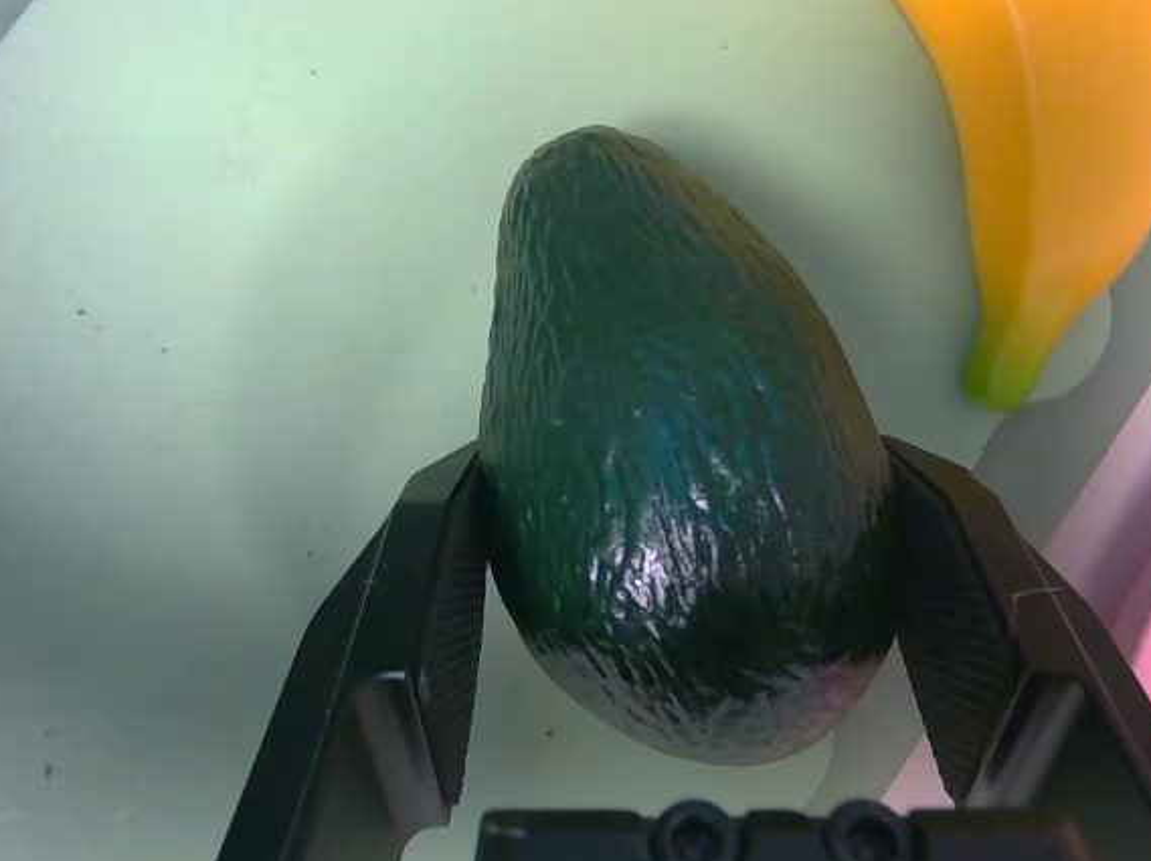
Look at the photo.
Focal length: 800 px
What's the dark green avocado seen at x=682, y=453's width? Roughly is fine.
~2 in.
